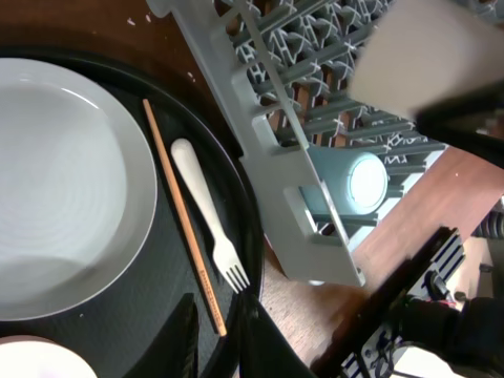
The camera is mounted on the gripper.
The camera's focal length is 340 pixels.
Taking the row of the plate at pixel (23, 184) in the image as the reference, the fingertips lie below it.
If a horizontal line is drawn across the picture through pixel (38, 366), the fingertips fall above it.
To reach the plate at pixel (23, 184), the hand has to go left.
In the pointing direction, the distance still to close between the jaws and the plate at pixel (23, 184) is 6 in.
